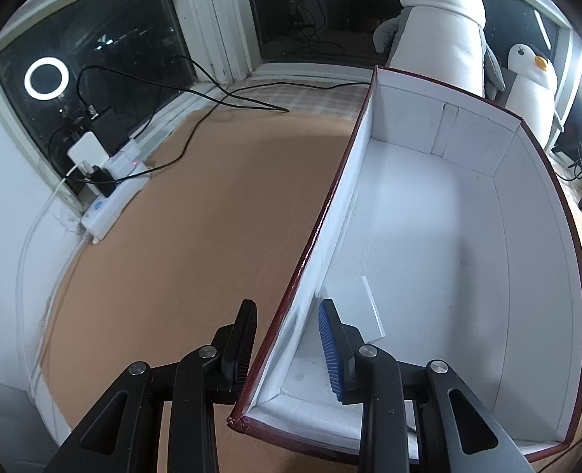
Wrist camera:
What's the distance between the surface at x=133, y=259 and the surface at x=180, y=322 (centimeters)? 10 cm
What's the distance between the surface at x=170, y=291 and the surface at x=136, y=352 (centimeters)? 7 cm
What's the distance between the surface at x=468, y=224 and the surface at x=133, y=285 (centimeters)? 35 cm
